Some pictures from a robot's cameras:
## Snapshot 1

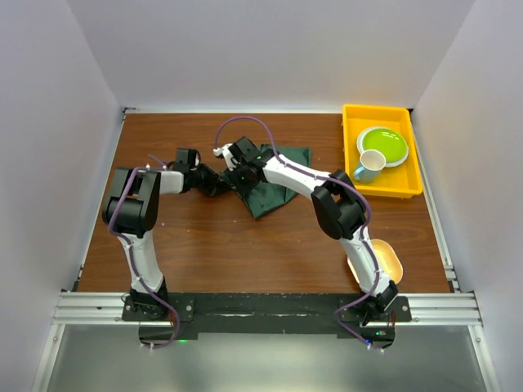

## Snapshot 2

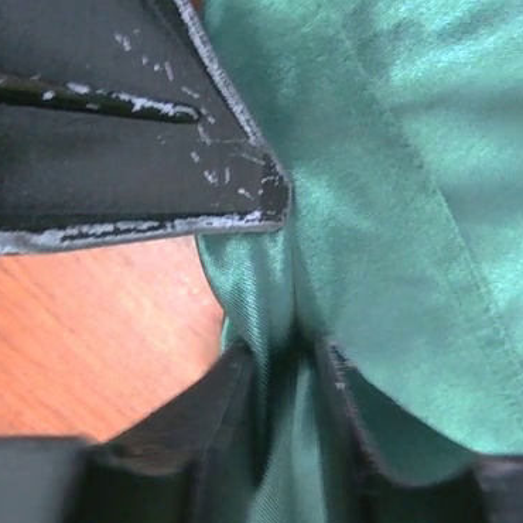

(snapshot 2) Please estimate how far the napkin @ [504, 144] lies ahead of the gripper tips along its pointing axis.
1.3 in
